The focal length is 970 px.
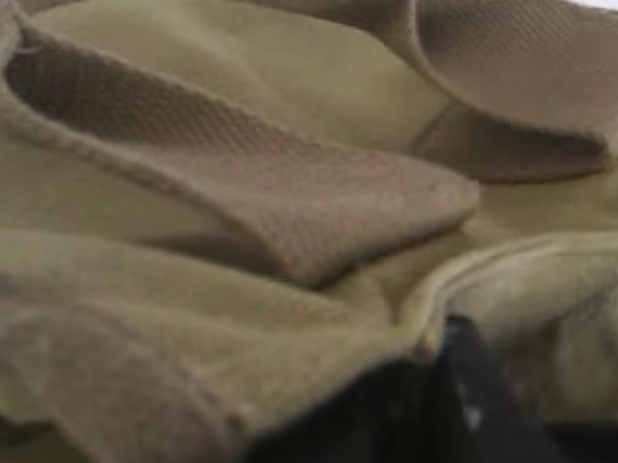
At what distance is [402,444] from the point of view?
0.102 meters

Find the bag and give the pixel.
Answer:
[148, 183]

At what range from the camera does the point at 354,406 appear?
95 millimetres

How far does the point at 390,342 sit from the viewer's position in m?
0.099

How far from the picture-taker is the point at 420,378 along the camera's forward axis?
0.339ft

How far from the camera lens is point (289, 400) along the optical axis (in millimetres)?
87

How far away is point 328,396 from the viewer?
9.4 centimetres

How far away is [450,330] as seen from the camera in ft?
0.364

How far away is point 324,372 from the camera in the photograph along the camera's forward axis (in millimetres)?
91
